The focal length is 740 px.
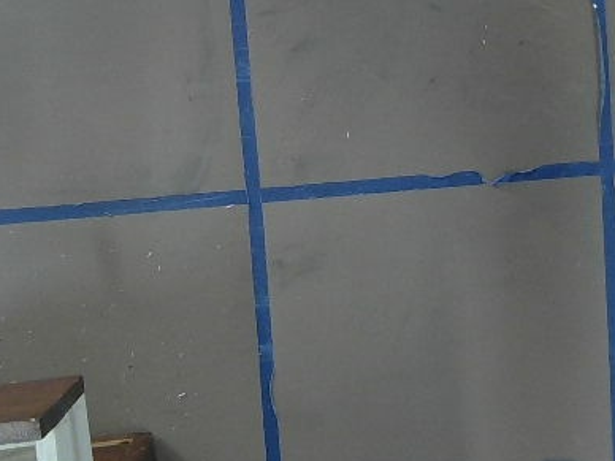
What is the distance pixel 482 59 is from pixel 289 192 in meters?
0.156

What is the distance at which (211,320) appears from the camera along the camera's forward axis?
496 millimetres

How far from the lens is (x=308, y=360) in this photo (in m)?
0.504

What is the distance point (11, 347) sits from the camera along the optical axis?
1.594ft

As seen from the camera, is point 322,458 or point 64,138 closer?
point 64,138

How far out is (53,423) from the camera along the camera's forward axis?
0.341 metres

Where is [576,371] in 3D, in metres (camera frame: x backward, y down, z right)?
(-0.521, 0.097, 0.183)

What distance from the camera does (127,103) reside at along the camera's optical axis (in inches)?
18.92

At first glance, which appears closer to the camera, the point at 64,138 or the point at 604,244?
the point at 64,138

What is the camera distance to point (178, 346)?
1.626 ft

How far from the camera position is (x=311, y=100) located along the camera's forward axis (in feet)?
1.611

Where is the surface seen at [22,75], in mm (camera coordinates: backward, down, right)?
(-473, -103, -188)

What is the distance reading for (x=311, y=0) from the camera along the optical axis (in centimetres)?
48.6

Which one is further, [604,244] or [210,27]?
[604,244]

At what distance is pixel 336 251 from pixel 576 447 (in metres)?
0.215

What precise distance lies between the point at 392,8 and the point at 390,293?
0.626ft

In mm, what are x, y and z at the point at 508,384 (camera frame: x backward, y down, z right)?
(-517, 105, 137)

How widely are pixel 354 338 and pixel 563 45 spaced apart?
0.791ft

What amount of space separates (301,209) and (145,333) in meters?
0.135

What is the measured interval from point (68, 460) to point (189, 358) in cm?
14.7

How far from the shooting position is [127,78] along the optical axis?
479 millimetres
